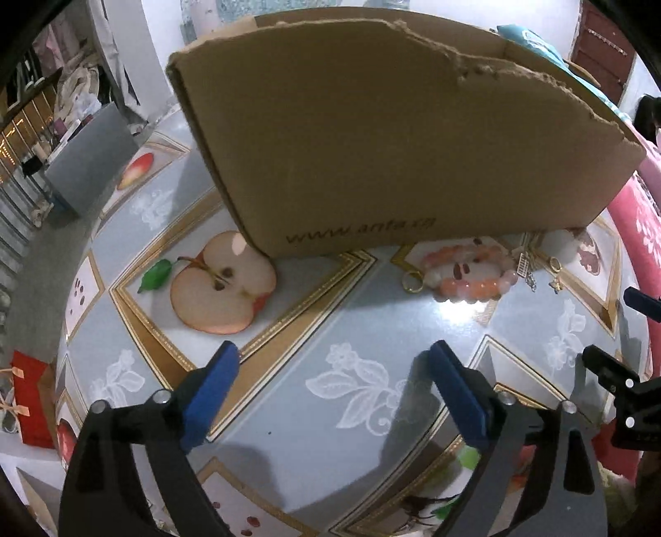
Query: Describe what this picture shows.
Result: A gripper with blue-padded fingers is over a fruit-patterned tablecloth, where a cardboard box and a pink beaded bracelet with charms are resting.
Query: how far between the fruit-patterned tablecloth at <313, 330> and the cardboard box at <372, 136>
Reply in plain English.
Result: The Euclidean distance from the fruit-patterned tablecloth at <313, 330> to the cardboard box at <372, 136> measures 88mm.
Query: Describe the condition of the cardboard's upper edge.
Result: The upper edge of the cardboard is torn and ragged.
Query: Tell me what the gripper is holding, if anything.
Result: Nothing
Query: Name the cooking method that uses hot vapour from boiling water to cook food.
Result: Steaming
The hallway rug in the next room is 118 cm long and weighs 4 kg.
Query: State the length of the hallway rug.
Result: The hallway rug is 118 cm long.
